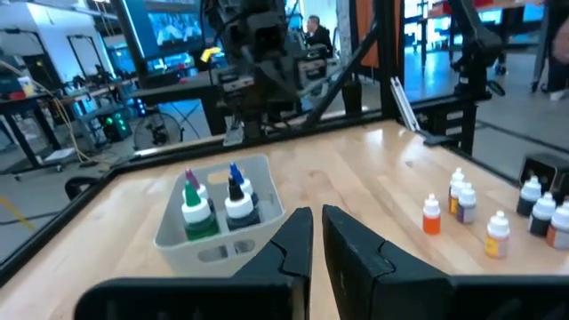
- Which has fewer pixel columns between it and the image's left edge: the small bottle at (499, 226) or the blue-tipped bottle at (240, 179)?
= the blue-tipped bottle
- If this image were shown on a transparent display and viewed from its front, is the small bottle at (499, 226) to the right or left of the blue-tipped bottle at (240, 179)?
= right
